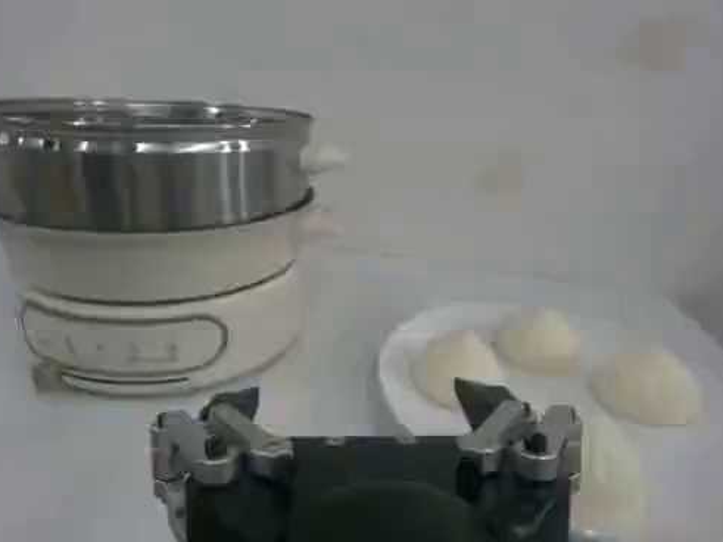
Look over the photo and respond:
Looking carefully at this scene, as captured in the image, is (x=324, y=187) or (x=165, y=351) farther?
(x=324, y=187)

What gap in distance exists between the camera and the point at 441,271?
718 millimetres

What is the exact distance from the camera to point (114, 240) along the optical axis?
335 mm

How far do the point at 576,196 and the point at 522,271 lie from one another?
131 millimetres

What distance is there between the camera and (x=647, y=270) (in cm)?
72.9

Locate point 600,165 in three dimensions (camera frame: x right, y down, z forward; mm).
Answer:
(334, -148, 691)

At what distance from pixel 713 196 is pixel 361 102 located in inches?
20.01

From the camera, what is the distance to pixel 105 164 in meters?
0.31

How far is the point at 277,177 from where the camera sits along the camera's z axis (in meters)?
0.38

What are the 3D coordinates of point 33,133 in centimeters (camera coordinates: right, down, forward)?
(-22.1, -9.3, 31.0)

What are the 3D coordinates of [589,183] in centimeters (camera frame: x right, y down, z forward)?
(32.4, -12.5, 70.1)

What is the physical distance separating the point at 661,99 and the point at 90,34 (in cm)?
84.3

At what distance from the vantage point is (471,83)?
679 millimetres

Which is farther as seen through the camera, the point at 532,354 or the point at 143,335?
the point at 532,354

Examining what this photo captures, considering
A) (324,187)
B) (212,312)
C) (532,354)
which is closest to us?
(212,312)

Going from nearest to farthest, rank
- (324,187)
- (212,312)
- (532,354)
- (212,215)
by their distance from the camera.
(212,215)
(212,312)
(532,354)
(324,187)

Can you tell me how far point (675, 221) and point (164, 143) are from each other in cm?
69.5

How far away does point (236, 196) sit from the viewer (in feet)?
1.16

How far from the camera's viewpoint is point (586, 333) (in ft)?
1.73

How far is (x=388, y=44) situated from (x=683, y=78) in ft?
1.28

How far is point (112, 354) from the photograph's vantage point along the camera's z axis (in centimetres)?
37.8

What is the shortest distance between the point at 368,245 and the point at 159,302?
450 millimetres
